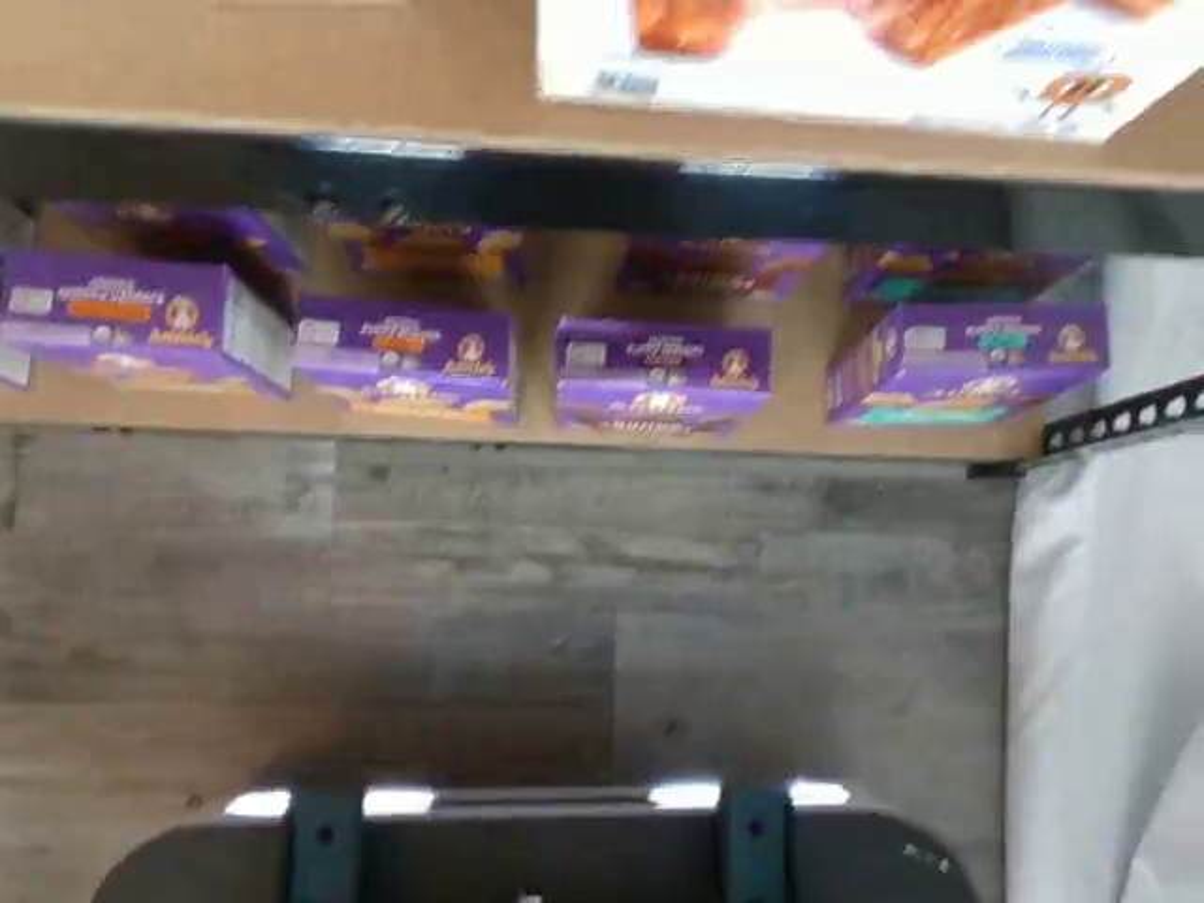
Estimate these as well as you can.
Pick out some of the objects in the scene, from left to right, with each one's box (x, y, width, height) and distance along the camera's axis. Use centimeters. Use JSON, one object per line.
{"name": "purple snack box", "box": [0, 250, 293, 145], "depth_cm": 71.7}
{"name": "black metal shelf", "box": [0, 120, 1204, 134], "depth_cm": 31.5}
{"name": "purple snack box", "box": [55, 201, 250, 72], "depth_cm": 81.1}
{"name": "purple snack box", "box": [295, 295, 220, 128], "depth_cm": 72.6}
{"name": "purple snack box", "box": [327, 218, 200, 68], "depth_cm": 86.6}
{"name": "white cardboard box", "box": [538, 0, 666, 143], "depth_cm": 24.7}
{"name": "purple snack box", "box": [555, 318, 216, 117], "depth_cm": 73.5}
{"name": "purple snack box", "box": [617, 237, 209, 62], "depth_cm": 86.2}
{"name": "purple snack box", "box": [826, 303, 282, 122], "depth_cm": 74.9}
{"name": "purple snack box", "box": [845, 245, 248, 58], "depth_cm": 86.8}
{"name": "white fabric sheet", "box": [1006, 260, 198, 643], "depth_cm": 96.0}

